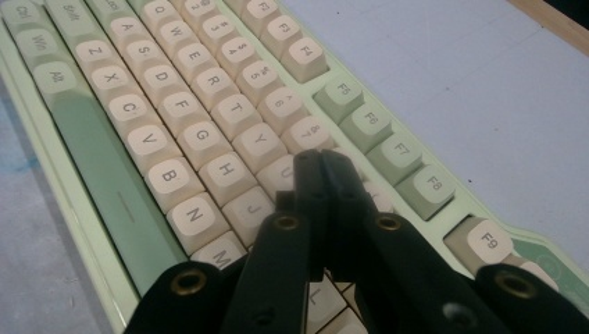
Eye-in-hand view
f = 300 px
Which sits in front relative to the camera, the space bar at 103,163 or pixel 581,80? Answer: The space bar at 103,163.
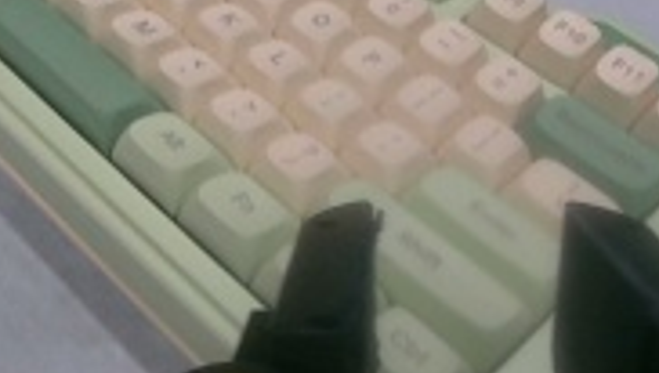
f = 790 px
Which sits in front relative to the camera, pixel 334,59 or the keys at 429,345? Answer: The keys at 429,345.
